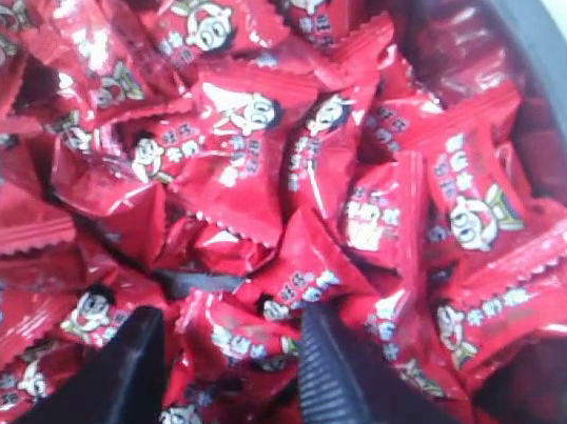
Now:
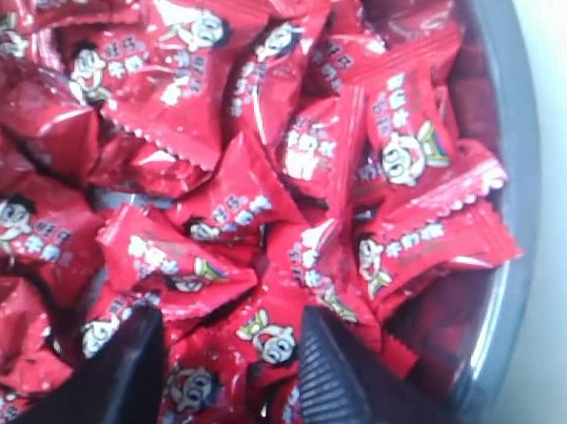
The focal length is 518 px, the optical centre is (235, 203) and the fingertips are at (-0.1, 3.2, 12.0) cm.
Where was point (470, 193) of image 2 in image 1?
[551, 255]
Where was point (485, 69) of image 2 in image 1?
[551, 120]
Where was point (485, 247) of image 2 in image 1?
out of view
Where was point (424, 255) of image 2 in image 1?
[509, 323]
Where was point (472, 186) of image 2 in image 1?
[553, 248]
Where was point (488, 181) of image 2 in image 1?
out of view
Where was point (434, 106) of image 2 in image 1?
[500, 167]
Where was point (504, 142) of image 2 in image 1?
out of view
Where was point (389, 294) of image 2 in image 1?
[476, 365]
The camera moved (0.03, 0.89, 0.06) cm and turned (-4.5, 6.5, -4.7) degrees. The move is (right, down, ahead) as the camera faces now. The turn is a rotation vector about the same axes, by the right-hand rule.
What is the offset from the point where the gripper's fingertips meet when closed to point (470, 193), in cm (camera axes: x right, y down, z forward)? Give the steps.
In image 1: (551, 255)
Lens distortion: small
With the camera's turn undone = (551, 255) rotated by (4.5, -6.5, 4.7) degrees = (470, 234)
Parallax in y = 234 - 193 = 41 px
Pixels from centre = 234 - 203 = 31 px
Depth = (focal length * move down - pixels from centre * move ahead) / parallax = (518 * 0.89 - 31 * 0.06) / 41 = (461.02 - 1.86) / 41 = 459.16 / 41 = 11.2 cm
Right of the camera = (x - centre x) * depth / focal length = (470 - 235) * 11.2 / 518 = 5.1 cm
Down from the camera = (y - centre y) * depth / focal length = (193 - 203) * 11.2 / 518 = -0.2 cm
From the fingertips = (right, down, depth) - fingertips = (5.1, -0.2, 11.2) - (-0.1, 3.2, 12.0) = (5.2, -3.4, -0.8) cm
Between the fingers? no
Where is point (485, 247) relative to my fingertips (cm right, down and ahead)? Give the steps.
In image 1: out of view, so can't triangulate
Estimated depth ≈ 11.0 cm
Right of the camera = (x - centre x) * depth / focal length = (485 - 235) * 11.0 / 518 = 5.3 cm
Down from the camera = (y - centre y) * depth / focal length = (247 - 203) * 11.0 / 518 = 0.9 cm
From the fingertips = (right, down, depth) - fingertips = (5.3, 0.9, 11.0) - (-0.1, 3.2, 12.0) = (5.4, -2.3, -1.0) cm
Between the fingers? no
